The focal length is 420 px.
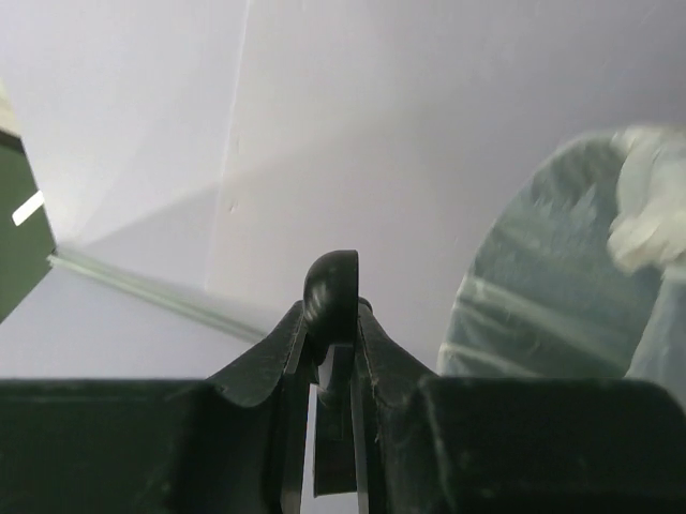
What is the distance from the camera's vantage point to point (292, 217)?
25.80 inches

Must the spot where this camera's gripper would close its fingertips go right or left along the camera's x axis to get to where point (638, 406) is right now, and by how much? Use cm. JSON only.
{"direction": "right", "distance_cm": 2.6}

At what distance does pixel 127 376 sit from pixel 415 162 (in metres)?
0.69

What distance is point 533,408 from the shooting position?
0.03m

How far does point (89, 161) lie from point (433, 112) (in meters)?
0.57

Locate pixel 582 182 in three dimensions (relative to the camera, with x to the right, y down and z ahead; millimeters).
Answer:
(191, -62, 325)

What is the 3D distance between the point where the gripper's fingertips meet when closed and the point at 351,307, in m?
0.05

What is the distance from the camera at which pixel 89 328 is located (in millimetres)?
856

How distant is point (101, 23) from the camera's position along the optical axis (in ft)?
1.65

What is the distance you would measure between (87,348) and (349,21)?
77.8cm

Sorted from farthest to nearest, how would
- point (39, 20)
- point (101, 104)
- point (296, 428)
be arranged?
point (101, 104), point (39, 20), point (296, 428)

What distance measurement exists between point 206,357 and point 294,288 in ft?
0.87

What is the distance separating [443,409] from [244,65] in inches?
20.69

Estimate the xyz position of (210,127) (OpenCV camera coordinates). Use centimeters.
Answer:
(-17.2, -18.2, 57.0)

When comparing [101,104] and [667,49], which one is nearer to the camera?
[667,49]

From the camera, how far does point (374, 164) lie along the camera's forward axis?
53.9 cm

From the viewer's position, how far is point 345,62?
451 mm

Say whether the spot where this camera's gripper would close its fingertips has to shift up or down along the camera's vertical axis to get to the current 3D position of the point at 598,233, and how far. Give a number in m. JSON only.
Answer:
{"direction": "up", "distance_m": 0.042}

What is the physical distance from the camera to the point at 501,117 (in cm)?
44.9

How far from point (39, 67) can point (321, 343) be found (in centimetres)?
69.2

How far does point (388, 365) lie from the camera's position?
0.291ft

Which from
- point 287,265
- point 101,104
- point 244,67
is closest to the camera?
point 244,67

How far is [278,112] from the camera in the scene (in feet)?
1.71

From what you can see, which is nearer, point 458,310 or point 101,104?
point 458,310

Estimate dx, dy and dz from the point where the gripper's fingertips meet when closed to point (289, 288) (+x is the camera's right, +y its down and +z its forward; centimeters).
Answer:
(-8.8, 3.3, 65.2)

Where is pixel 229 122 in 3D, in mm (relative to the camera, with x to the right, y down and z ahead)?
(-142, -184, 554)
